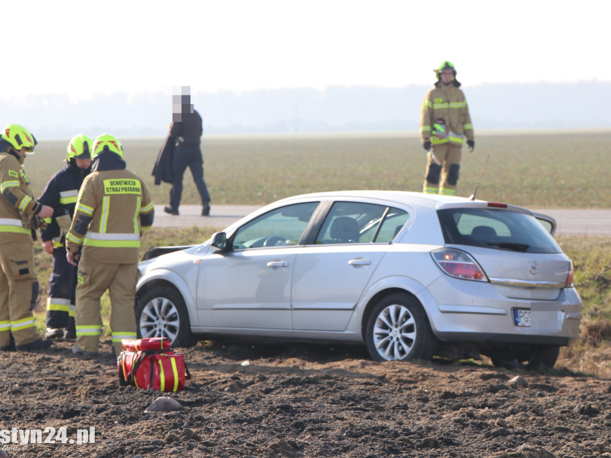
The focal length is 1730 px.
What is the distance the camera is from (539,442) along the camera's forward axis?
10.2m

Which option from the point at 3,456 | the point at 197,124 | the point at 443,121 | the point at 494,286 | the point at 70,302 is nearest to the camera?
the point at 3,456

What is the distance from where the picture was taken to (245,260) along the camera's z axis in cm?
1655

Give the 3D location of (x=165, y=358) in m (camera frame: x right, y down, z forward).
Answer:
(-1.06, 0.98, 13.02)

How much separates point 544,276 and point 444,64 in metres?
10.8

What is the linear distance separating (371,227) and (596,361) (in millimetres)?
4519

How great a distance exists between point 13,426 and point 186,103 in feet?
48.3

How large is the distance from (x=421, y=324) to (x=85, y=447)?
5040 mm

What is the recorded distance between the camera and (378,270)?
14.7m

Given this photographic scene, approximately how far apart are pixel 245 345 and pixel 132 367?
5.03 meters

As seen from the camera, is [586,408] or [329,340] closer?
[586,408]

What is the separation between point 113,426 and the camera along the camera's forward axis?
10.7 metres

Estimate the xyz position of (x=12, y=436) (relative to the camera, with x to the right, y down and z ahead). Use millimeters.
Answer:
(-1748, 1237, 10318)

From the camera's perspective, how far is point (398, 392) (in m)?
12.6

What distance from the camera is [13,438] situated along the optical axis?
1021 cm

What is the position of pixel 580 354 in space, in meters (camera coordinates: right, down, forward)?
(3.07, 1.41, 19.32)

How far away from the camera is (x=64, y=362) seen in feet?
51.3

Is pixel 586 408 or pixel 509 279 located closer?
pixel 586 408

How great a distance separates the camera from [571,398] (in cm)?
1228

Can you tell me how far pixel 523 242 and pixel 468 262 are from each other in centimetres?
67

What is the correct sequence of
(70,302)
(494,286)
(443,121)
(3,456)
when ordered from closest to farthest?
(3,456)
(494,286)
(70,302)
(443,121)

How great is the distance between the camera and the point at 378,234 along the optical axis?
49.9 ft

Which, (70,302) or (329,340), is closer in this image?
(329,340)
